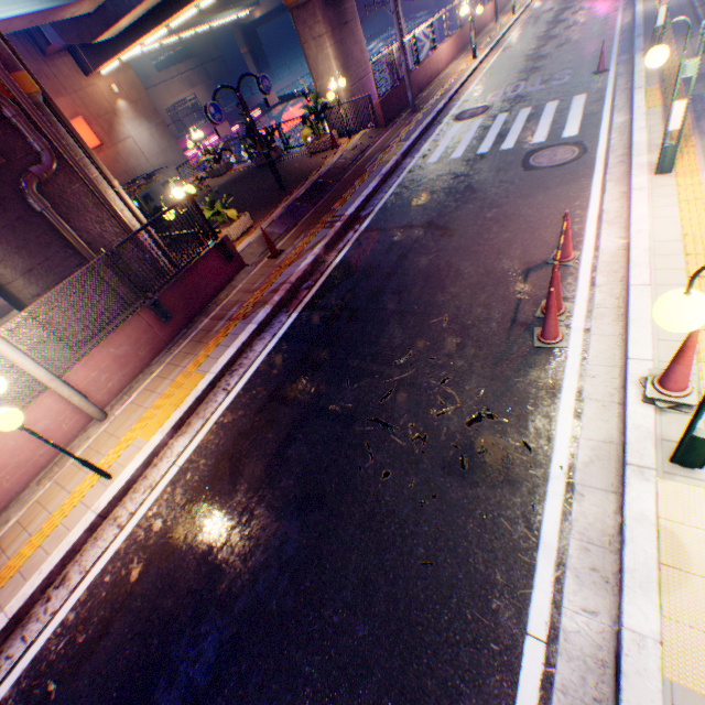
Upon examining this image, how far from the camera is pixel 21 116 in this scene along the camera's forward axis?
645cm

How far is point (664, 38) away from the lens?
36.7 feet

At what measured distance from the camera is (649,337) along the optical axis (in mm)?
4223

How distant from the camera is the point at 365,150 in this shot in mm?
13547

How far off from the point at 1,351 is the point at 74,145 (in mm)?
4784

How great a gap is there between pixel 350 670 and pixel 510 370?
12.4ft

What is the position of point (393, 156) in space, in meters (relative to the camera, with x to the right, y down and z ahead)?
(1.41, -6.67, 12.02)

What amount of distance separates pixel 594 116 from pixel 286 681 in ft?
43.7

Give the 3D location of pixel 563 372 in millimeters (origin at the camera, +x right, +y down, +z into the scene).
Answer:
(2705, 261, 4520)

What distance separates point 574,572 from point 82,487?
6890mm

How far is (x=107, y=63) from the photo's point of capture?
19.8 m

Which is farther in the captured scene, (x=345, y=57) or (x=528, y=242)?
(x=345, y=57)

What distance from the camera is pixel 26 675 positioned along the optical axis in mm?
4133

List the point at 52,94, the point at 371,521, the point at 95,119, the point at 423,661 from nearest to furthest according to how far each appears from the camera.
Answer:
the point at 423,661
the point at 371,521
the point at 52,94
the point at 95,119

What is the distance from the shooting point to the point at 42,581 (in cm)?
475

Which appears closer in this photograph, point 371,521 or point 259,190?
point 371,521

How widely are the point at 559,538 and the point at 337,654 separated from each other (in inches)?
92.6

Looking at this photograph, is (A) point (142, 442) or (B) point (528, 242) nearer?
(A) point (142, 442)

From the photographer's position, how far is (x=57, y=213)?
24.0 ft

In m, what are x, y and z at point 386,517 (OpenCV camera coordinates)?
(0.38, 1.87, 4.01)

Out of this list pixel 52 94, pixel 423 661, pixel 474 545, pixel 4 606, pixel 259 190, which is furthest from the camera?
pixel 52 94

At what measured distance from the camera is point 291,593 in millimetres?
3795

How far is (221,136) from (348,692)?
41.6 ft
